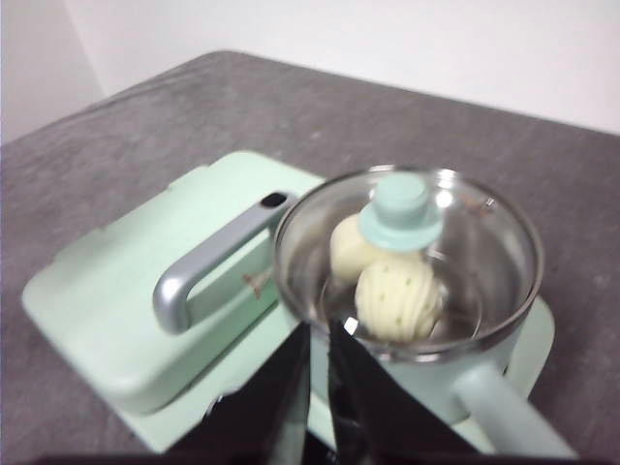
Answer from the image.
Prompt: The smooth bun at pixel (348,248) is how far from the ridged bun at pixel (399,300)?
A) 0.083 m
B) 0.038 m
C) 0.056 m
Response: C)

Prompt: Does the gap between the lens and the ridged bun at pixel (399,300) exceed 0.33 m?
A) No
B) Yes
Response: A)

Prompt: How far does the spot at pixel (259,114) lie from the point of view of this shot?
A) 0.484 m
B) 0.213 m
C) 0.728 m
D) 0.321 m
Response: C)

Prompt: What is the depth value of the spot at pixel (564,269)?
A) 0.425 m
B) 0.831 m
Response: A)

Prompt: Where along the depth axis is the smooth bun at pixel (348,248), counting from the camera?
A) 1.979 m
B) 1.054 m
C) 0.299 m
D) 0.561 m
Response: C)

